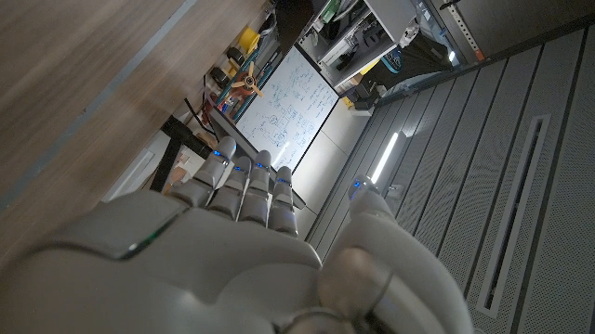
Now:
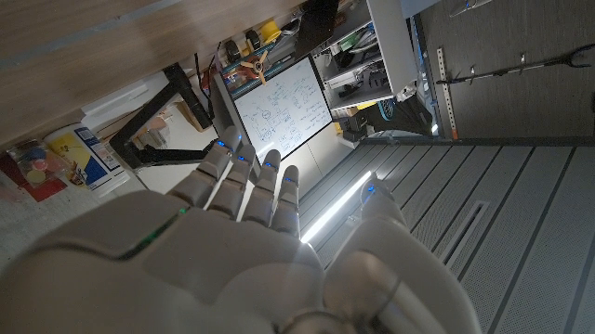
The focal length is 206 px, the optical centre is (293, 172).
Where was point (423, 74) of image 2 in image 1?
[421, 5]
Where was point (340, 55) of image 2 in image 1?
[326, 28]
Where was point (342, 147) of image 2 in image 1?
[358, 118]
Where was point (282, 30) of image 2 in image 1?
[260, 32]
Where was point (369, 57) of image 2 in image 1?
[357, 16]
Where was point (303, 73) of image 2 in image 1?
[295, 63]
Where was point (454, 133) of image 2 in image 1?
[478, 54]
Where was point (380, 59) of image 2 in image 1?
[369, 13]
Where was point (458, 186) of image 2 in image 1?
[504, 108]
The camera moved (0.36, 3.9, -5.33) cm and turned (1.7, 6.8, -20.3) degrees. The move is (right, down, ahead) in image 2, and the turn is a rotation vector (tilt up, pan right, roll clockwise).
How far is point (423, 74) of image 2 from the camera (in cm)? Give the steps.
In image 1: (421, 5)
Lens distortion: small, but non-square pixels can throw off triangulation
Depth ≈ 221.7 cm
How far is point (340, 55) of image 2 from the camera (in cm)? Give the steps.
In image 1: (326, 28)
Lens distortion: small, but non-square pixels can throw off triangulation
Depth ≈ 231.0 cm
